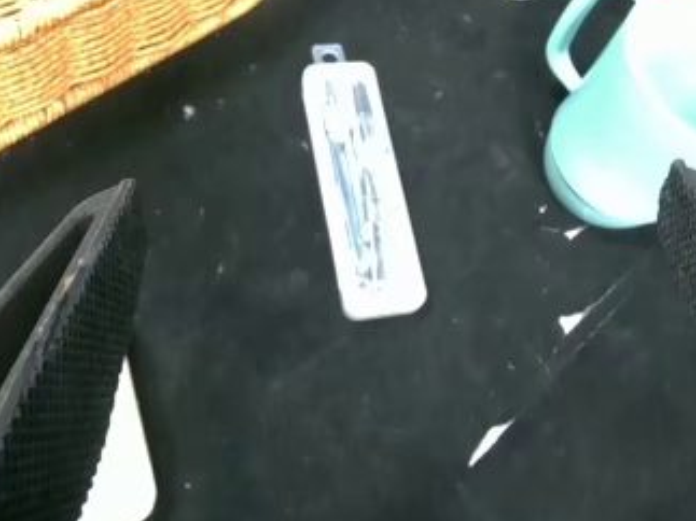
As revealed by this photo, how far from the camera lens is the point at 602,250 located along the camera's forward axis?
0.34 metres

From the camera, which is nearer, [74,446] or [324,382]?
[74,446]

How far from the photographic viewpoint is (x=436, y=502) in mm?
285

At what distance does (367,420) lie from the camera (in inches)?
11.44

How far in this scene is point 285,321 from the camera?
0.30 meters

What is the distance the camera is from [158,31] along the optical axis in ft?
1.02

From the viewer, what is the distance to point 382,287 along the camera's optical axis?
1.012 feet

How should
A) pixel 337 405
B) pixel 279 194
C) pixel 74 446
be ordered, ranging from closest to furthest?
pixel 74 446
pixel 337 405
pixel 279 194

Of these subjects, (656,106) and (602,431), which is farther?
(602,431)

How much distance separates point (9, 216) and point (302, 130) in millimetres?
135

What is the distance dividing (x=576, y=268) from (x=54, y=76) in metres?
0.25

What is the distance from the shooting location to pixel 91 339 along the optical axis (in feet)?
0.31

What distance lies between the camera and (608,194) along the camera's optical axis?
316mm

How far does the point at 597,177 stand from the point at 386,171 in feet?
0.31

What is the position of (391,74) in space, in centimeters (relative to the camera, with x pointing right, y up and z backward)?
(2.2, 9.6, -35.2)

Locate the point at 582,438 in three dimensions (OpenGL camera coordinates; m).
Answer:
(0.102, -0.076, -0.305)

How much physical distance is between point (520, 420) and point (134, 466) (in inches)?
6.23

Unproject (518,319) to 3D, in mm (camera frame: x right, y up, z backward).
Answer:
(77, -27, -318)

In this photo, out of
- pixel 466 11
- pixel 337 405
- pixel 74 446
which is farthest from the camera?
pixel 466 11

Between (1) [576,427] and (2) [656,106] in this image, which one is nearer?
(2) [656,106]

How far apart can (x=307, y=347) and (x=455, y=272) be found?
78 millimetres

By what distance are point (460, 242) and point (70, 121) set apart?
0.19m

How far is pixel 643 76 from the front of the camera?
0.26m
